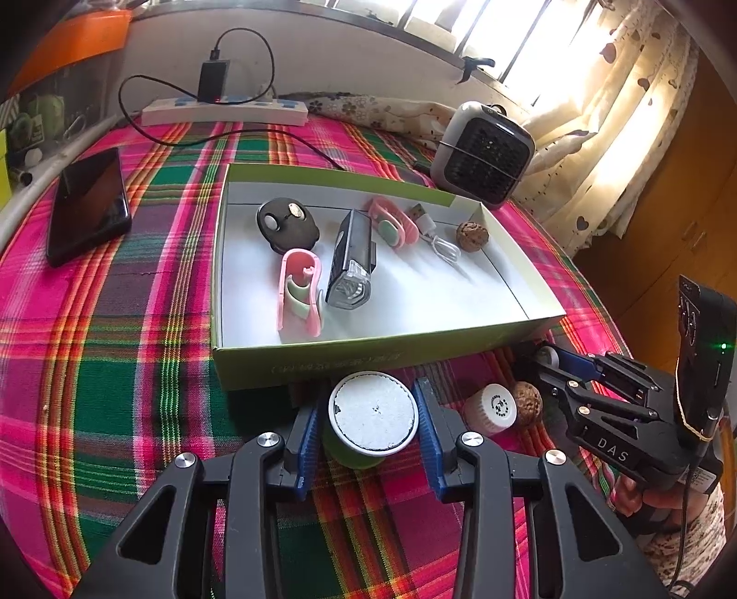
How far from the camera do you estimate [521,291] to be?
0.756ft

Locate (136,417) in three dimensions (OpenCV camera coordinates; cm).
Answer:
(-10.0, 4.5, 8.6)

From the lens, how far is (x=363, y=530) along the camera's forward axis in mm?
93

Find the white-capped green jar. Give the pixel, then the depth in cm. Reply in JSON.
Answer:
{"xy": [371, 412], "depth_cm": 9.9}

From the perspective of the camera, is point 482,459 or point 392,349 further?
point 392,349

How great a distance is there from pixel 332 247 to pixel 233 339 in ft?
0.31

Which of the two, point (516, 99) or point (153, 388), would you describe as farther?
point (516, 99)

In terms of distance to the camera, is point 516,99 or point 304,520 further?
point 516,99

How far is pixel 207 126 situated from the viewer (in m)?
0.27

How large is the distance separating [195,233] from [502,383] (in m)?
0.23

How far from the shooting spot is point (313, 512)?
9.3 cm

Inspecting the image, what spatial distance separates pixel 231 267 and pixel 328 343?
8.9 centimetres

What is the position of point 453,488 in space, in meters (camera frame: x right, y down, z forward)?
(0.023, 0.047, 0.064)

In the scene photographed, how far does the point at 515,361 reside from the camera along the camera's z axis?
188mm

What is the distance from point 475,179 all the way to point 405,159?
0.398 feet

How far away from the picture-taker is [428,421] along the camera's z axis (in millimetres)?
90

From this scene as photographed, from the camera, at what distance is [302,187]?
0.19 metres

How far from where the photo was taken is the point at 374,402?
0.334 ft
